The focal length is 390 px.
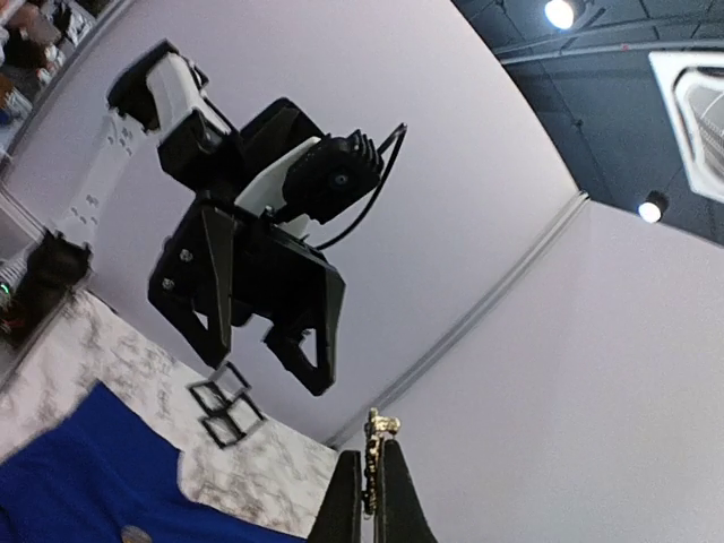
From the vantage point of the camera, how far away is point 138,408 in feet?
1.712

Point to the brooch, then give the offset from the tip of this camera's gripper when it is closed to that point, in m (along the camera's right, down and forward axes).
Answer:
[380,427], offset (0.006, -0.013, -0.003)

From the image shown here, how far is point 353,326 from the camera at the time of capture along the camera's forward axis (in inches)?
34.28

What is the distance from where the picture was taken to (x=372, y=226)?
799 millimetres

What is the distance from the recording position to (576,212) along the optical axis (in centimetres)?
89.6

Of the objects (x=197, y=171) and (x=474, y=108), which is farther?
(x=474, y=108)

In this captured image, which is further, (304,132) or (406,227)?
(406,227)

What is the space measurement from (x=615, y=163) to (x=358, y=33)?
3.422 metres

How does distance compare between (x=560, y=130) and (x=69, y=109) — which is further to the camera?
(x=560, y=130)

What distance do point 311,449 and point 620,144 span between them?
3.501 m

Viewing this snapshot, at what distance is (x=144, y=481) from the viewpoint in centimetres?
41.4

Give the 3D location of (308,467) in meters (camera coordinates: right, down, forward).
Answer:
(-0.093, 0.413, 0.739)

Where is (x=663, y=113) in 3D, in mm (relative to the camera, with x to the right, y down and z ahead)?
(2392, -1198, 2166)

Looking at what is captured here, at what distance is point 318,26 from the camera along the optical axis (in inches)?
24.86

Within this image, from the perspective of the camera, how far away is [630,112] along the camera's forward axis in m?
2.452

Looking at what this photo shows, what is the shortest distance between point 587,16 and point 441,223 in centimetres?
270.7

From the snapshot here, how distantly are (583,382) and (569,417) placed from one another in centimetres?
7.2

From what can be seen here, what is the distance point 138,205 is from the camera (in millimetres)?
671
